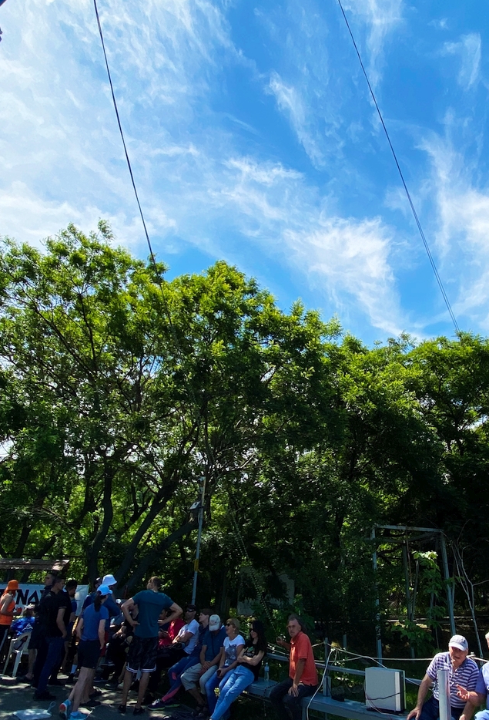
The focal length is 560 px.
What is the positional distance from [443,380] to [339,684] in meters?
13.6

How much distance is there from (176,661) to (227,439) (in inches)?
232

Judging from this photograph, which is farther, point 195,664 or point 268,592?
point 268,592

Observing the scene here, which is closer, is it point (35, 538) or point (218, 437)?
point (218, 437)

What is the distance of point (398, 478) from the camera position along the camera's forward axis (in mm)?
16977

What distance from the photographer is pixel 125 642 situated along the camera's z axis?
399 inches

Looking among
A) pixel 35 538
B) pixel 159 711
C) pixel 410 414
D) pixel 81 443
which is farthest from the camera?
pixel 35 538

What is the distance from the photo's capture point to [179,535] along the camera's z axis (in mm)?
14982

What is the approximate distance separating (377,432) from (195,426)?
5.75m

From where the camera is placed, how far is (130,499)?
66.3 ft

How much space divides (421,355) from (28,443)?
1373 cm

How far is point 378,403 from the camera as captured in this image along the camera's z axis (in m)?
15.9

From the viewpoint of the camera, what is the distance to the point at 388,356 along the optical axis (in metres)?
20.1

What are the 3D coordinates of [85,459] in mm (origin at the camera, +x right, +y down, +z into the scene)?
(-3958, 2518, 14078)

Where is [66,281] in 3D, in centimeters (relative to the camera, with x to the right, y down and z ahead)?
(-463, -199, 1496)

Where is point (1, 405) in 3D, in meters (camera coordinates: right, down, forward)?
(-5.56, 1.10, 13.04)

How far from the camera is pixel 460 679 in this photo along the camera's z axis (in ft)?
16.6

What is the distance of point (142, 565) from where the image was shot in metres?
14.9

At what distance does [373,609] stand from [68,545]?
14.9m

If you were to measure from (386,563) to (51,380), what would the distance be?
11578mm

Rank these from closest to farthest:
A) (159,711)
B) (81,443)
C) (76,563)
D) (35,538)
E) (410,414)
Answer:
(159,711) → (81,443) → (410,414) → (76,563) → (35,538)

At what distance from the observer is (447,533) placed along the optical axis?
17.5 m
